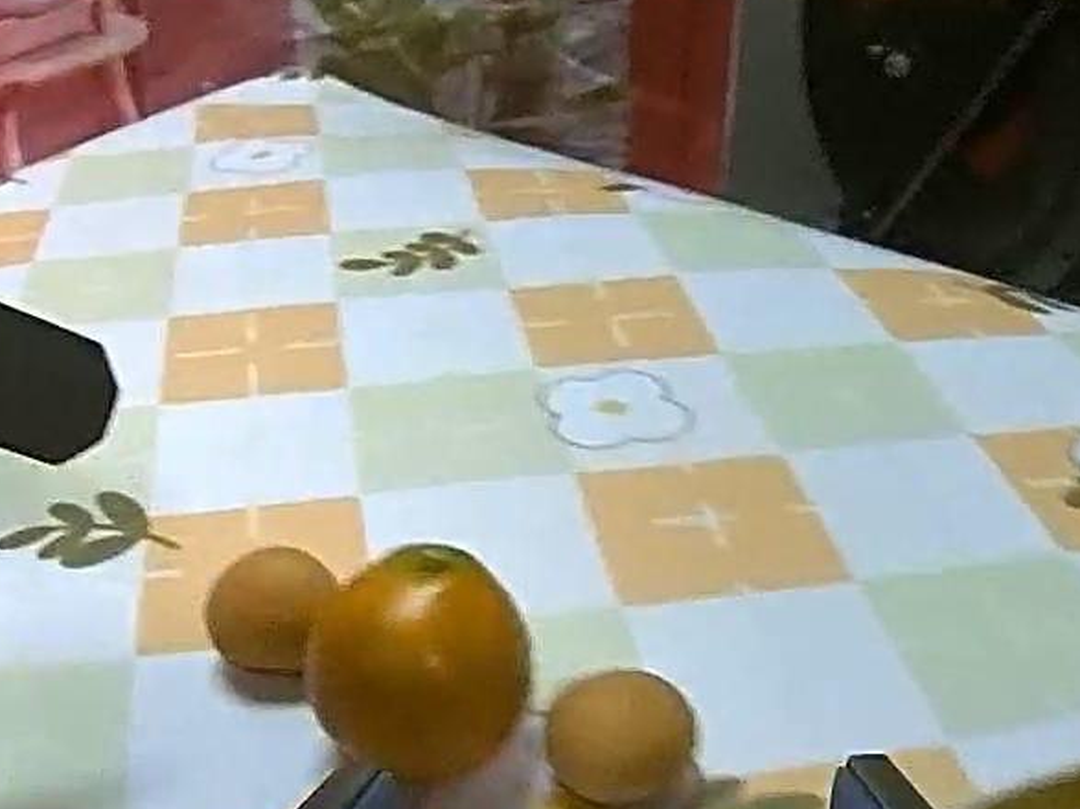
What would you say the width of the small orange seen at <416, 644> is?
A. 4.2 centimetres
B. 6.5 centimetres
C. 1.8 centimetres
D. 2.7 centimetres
A.
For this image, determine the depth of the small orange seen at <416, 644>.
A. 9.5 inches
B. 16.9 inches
A.
